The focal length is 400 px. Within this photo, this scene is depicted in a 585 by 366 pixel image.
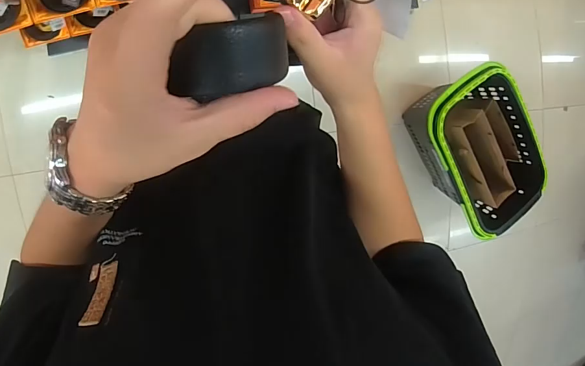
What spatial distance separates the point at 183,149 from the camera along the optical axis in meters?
0.19

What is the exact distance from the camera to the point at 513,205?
1278 mm

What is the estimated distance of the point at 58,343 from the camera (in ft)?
0.68

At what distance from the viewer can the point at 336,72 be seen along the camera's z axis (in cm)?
28.2

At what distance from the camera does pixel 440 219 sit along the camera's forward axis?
5.557 ft

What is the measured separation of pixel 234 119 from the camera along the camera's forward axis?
0.609 ft

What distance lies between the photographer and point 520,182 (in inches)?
50.78

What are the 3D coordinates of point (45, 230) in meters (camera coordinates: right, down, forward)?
(-0.199, 0.041, 0.280)

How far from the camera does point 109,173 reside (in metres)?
0.19

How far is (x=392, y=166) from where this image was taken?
0.37 m
